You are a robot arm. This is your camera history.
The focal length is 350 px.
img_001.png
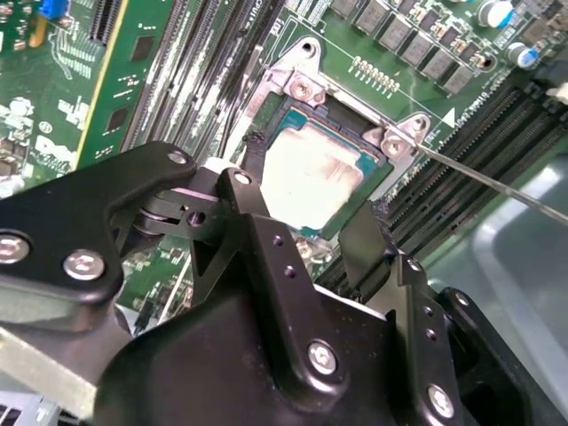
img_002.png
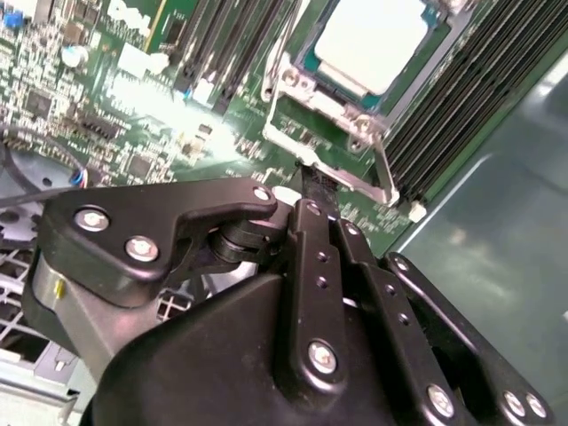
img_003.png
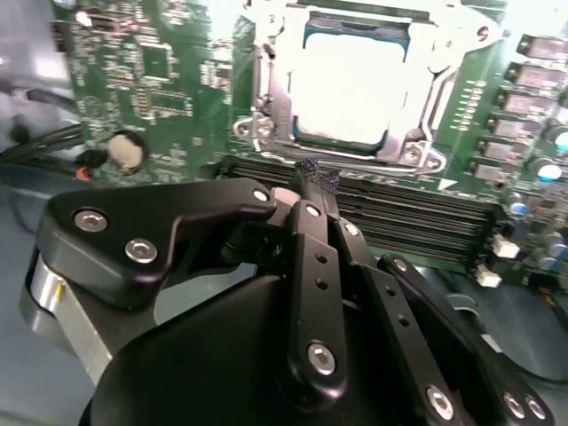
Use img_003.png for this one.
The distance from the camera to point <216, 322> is 2.7 in.
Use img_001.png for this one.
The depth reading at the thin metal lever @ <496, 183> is 4.2 in.
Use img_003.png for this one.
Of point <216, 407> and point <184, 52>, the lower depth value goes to point <216, 407>.
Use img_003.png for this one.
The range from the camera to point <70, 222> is 2.7 in.
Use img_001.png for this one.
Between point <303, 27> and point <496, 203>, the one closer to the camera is point <303, 27>.
